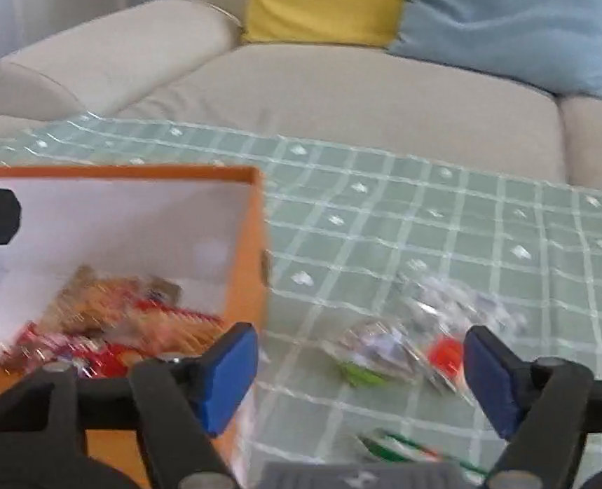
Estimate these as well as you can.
What's the camera depth reading for the spot at pixel (141, 281) (m)? Just the number.
Answer: 0.433
What's the camera depth reading for the spot at pixel (410, 291) (m)? Just the number.
Answer: 0.436
What's the camera depth reading for the spot at pixel (294, 412) (m)? Just the number.
Answer: 0.347
